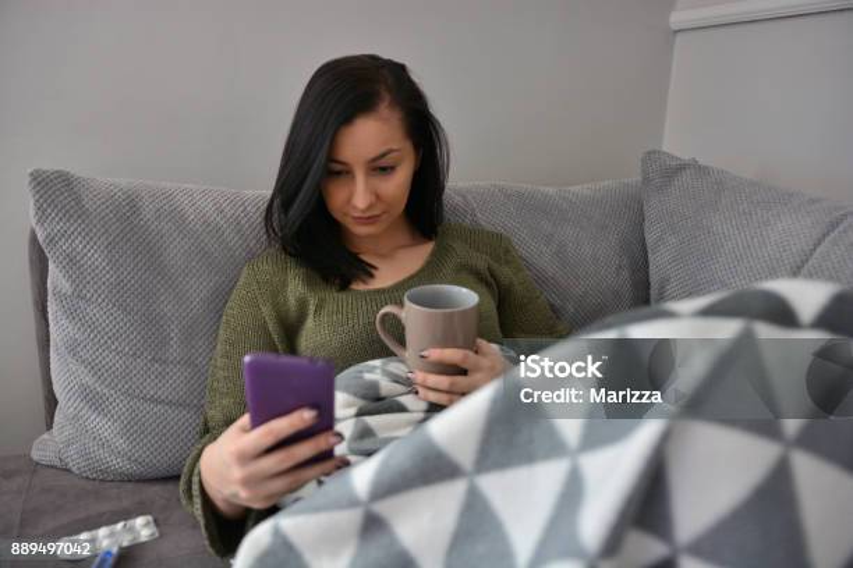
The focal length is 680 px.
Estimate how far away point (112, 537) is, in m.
0.89
